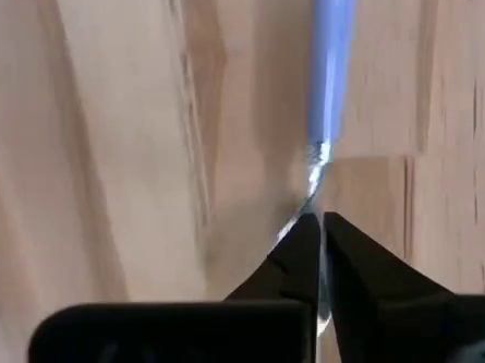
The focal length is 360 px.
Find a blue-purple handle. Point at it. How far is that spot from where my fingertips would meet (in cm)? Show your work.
Where the fingertips would meet: at (322, 227), depth ≈ 10.9 cm
Blue-purple handle: at (328, 34), depth ≈ 11.9 cm
Ahead = object depth - fingertip depth = 11.9 - 10.9 = 1.0 cm
Right of the fingertips ≈ 0.3 cm
Down from the fingertips ≈ -6.3 cm
Total distance = sqrt(ahead^2 + right^2 + down^2) = sqrt(1.0^2 + 0.3^2 + (-6.3)^2) = 6.4 cm
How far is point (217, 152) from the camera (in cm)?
13.5
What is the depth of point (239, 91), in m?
0.128
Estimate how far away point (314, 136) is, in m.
0.131
